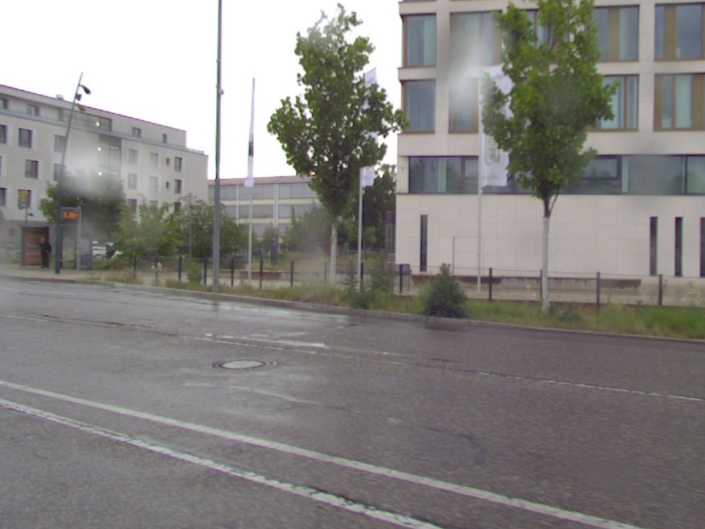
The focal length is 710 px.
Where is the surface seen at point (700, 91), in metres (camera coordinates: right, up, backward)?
(16.50, 7.91, -32.38)

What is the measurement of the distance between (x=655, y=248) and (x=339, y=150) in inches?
914

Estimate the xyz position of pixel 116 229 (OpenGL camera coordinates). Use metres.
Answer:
(-14.79, 2.16, -45.29)

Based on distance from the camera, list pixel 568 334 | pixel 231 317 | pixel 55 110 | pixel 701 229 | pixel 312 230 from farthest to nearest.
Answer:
1. pixel 55 110
2. pixel 312 230
3. pixel 701 229
4. pixel 231 317
5. pixel 568 334

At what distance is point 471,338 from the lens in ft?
34.3

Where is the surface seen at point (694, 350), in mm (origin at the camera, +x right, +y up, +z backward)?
(4489, -1093, -9127)

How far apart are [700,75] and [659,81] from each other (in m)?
1.83

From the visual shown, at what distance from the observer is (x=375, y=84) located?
50.8 ft

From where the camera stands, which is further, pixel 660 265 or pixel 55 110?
pixel 55 110

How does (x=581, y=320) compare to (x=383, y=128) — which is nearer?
(x=581, y=320)

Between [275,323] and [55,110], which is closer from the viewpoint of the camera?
[275,323]

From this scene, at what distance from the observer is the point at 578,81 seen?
11.8 m

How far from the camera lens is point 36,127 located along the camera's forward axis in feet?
244

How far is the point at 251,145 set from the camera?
26.2 m

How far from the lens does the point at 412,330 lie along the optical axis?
38.1 feet

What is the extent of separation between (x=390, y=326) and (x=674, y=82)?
26534mm

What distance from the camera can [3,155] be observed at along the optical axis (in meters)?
70.9

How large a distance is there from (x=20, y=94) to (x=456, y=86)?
184ft

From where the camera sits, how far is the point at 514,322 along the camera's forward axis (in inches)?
467

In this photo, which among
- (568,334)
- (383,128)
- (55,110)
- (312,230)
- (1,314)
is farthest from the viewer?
(55,110)

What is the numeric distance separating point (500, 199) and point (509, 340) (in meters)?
24.8

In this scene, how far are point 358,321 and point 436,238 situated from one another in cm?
2192

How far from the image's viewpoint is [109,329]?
12.6 metres
